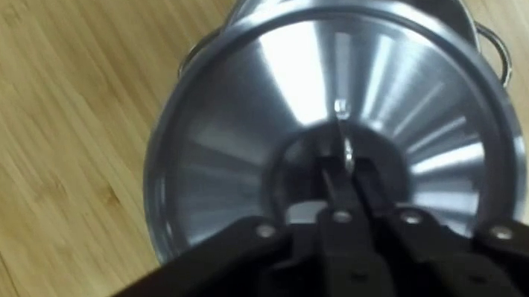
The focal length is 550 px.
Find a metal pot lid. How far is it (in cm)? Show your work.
Position in the image: (337, 61)
Edges: (151, 136), (509, 103)
Apparent size = √((509 − 151)² + (136 − 103)²) = 360 px
True size ≈ 11.0 cm
Depth = focal length × true size / apparent size = 550 × 11.0 / 360 = 16.8 cm
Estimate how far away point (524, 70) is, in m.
0.296
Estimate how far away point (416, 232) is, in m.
0.121
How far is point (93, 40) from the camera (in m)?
0.302
